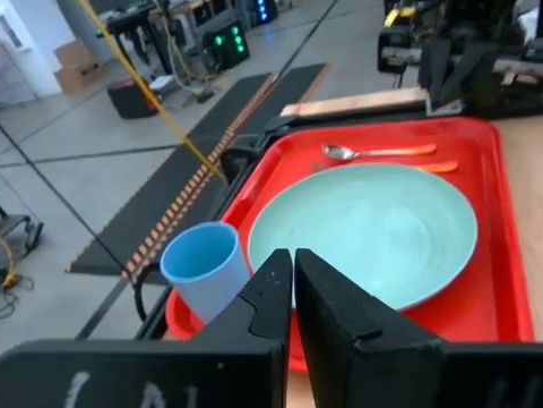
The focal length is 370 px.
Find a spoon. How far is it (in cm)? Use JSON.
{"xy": [337, 152], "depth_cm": 59.7}
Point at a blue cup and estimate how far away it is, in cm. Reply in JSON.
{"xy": [214, 289], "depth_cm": 33.7}
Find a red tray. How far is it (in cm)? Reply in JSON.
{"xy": [477, 312], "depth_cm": 32.8}
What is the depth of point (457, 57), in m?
0.39
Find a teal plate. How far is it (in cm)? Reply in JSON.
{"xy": [382, 219], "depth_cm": 45.5}
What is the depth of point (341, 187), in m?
0.51
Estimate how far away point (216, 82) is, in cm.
425.2
